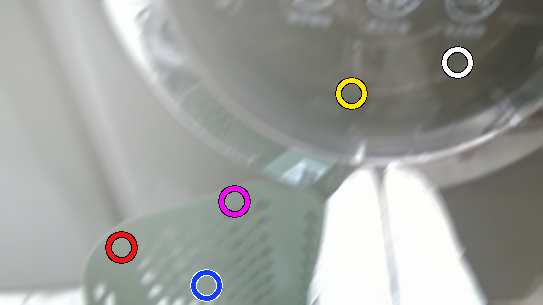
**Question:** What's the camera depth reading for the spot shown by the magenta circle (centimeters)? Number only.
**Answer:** 61.2

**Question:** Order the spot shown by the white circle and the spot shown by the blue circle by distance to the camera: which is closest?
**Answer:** spot shown by the white circle

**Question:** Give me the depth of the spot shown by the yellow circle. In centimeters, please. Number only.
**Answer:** 52.4

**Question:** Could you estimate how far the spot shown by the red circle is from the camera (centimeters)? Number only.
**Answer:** 57.5

